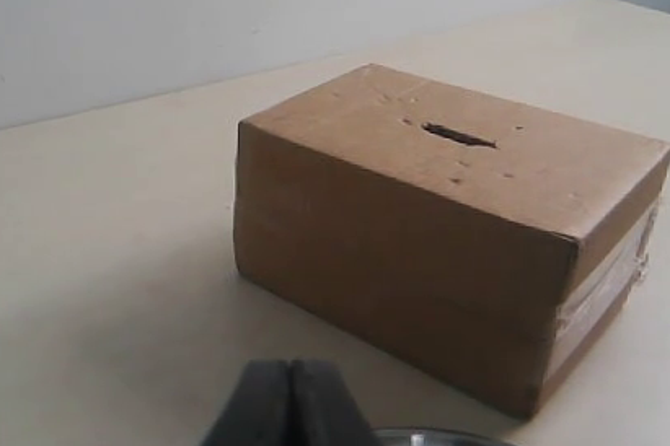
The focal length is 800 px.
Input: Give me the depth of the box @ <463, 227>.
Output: 0.371 meters.
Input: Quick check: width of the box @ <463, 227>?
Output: 0.227 meters.
